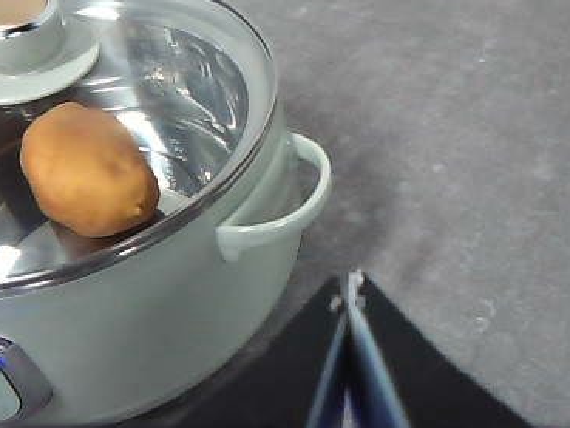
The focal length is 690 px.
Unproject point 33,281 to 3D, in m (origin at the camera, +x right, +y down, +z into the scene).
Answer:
(-0.099, 0.026, 0.291)

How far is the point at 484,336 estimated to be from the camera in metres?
0.404

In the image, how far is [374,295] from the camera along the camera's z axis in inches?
4.73

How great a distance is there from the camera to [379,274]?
44.1 cm

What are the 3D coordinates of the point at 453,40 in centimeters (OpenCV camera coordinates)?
(14.9, -15.4, 59.9)

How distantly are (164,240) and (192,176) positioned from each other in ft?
0.522

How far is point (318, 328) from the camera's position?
0.347 feet

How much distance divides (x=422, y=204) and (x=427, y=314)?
0.089 meters

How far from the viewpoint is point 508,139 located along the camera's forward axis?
0.509 m

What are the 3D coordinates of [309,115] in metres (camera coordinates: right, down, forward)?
(0.019, -0.079, 0.551)

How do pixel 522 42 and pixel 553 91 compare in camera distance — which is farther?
pixel 522 42

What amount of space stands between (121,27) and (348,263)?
0.204 meters

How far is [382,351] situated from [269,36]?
561mm

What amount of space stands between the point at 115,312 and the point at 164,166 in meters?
0.166

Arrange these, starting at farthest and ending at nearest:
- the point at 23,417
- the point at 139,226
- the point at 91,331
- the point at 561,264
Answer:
the point at 561,264 → the point at 139,226 → the point at 23,417 → the point at 91,331

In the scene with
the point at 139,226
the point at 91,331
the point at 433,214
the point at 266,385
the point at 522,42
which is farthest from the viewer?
the point at 522,42

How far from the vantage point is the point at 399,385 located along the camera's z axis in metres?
0.089

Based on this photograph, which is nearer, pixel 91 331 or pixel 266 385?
pixel 266 385

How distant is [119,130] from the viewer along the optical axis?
1.327ft

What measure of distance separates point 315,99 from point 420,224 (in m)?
0.155

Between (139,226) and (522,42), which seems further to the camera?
(522,42)

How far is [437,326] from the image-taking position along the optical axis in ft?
1.351

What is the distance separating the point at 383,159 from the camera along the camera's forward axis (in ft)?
1.670
